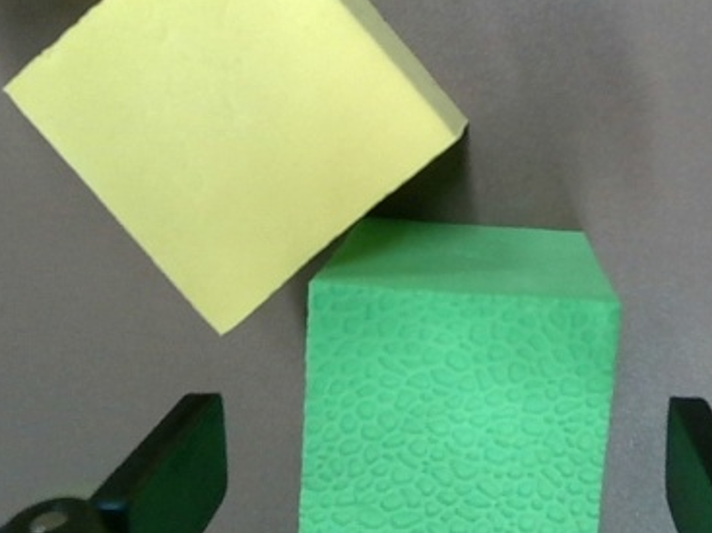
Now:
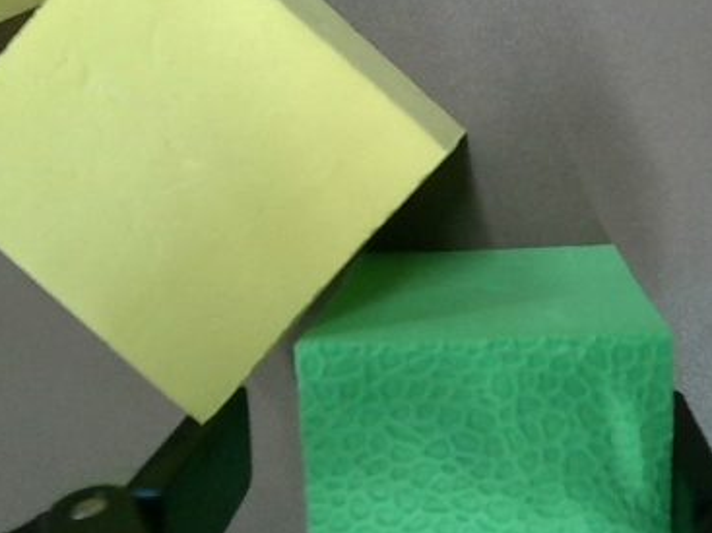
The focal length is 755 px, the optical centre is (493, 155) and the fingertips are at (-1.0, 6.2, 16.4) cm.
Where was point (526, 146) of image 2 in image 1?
[519, 141]
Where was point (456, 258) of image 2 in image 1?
[447, 229]
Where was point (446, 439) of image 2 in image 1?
[427, 373]
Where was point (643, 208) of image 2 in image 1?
[613, 206]
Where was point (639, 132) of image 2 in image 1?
[619, 140]
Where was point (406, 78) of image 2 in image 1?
[424, 69]
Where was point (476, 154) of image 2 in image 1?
[474, 143]
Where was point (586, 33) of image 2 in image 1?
[584, 51]
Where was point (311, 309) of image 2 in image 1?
[325, 253]
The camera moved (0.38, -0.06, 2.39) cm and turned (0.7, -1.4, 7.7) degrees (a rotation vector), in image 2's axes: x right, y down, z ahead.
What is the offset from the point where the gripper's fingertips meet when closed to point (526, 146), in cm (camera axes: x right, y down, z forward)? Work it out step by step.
Same point in image 1: (519, 141)
Lens distortion: small
Without the rotation = (519, 141) rotated by (-0.7, 1.4, -7.7) degrees = (536, 146)
Disparity in x = 536 − 526 = 10 px
Pixels from centre = 536 − 493 = 43 px
Depth = (focal length × move right − pixels from centre × move ahead) ÷ disparity = (755 × 0.38 − 43 × 2.39) ÷ 10 = (286.9 − 102.77) ÷ 10 = 184.13 ÷ 10 = 18.4 cm
Right of the camera = (x − centre x) × depth ÷ focal length = (526 − 493) × 18.4 ÷ 755 = 0.8 cm
Down from the camera = (y − centre y) × depth ÷ focal length = (146 − 155) × 18.4 ÷ 755 = -0.2 cm
From the fingertips = (right, down, depth) − fingertips = (0.8, -0.2, 18.4) − (-1.0, 6.2, 16.4) = (1.8, -6.4, 2.0) cm
Between the fingers? no
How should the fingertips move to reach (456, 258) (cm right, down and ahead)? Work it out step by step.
Same point in image 1: (447, 229)
Lens distortion: small
Without the rotation = (447, 229) rotated by (-0.7, 1.4, -7.7) degrees = (476, 242)
Disparity in x = 476 − 456 = 20 px
Pixels from centre = 476 − 493 = -17 px
Depth = (focal length × move right − pixels from centre × move ahead) ÷ disparity = (755 × 0.38 − (-17) × 2.39) ÷ 20 = (286.9 − (-40.63)) ÷ 20 = 327.53 ÷ 20 = 16.4 cm
Right of the camera = (x − centre x) × depth ÷ focal length = (456 − 493) × 16.4 ÷ 755 = -0.8 cm
Down from the camera = (y − centre y) × depth ÷ focal length = (258 − 155) × 16.4 ÷ 755 = 2.2 cm
From the fingertips = (right, down, depth) − fingertips = (-0.8, 2.2, 16.4) − (-1.0, 6.2, 16.4) = (0.2, -4.0, 0.0) cm
Between the fingers? no
